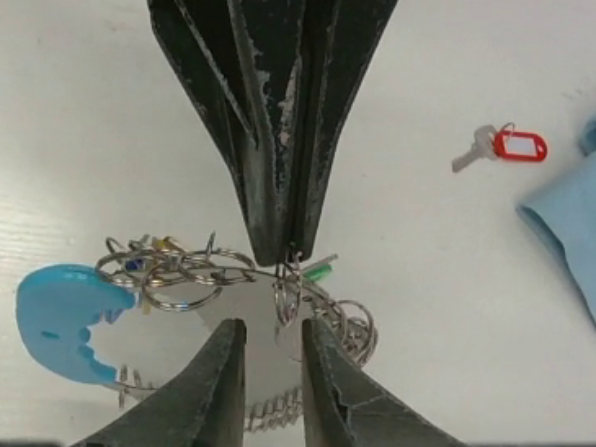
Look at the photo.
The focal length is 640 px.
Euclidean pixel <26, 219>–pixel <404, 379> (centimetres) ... 23
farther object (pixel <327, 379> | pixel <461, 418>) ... pixel <461, 418>
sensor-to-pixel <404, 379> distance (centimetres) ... 38
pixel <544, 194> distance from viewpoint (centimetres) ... 44
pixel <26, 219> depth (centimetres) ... 34
